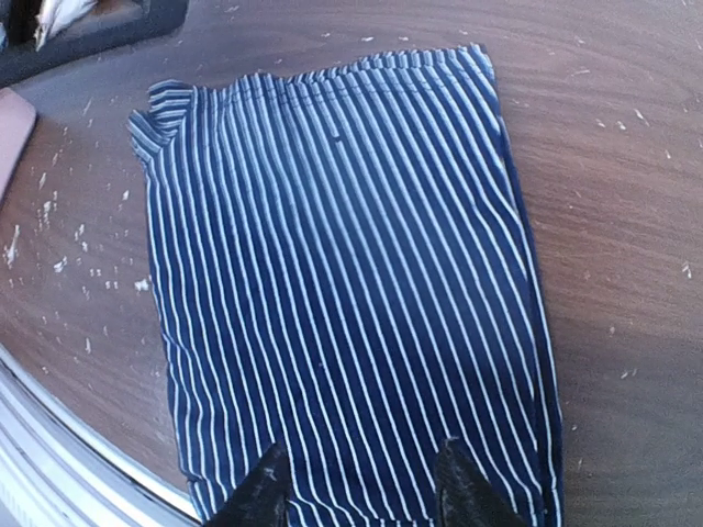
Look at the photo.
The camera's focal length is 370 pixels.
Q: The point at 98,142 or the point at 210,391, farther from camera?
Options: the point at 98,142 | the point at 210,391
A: the point at 98,142
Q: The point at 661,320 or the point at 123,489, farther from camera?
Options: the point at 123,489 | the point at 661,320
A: the point at 123,489
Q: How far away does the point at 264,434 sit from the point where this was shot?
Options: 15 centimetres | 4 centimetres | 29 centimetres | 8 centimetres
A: 15 centimetres
